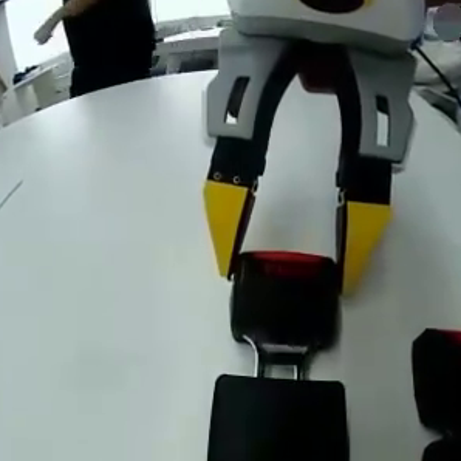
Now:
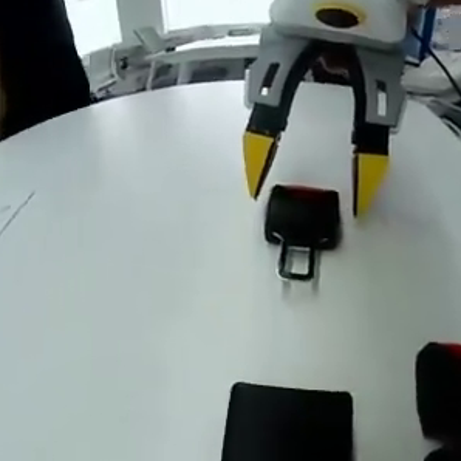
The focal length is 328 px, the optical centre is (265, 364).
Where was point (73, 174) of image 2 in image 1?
[57, 168]
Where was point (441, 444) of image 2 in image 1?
[440, 435]
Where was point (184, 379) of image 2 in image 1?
[169, 373]
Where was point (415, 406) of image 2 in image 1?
[412, 395]
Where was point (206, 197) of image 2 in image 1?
[191, 186]
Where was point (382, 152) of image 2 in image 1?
moved
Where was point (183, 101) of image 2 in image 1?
[168, 93]
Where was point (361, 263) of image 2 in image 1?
hidden
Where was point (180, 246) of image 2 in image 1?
[163, 237]
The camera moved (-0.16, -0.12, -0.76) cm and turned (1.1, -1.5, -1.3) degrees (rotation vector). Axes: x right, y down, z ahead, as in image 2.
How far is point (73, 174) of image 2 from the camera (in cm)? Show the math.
Match in image 1: (57, 168)
Lens distortion: too large to triangulate
Depth ≈ 28.5 cm
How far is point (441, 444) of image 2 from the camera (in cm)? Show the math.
Match in image 1: (440, 435)
Lens distortion: too large to triangulate
Depth ≈ 14.5 cm
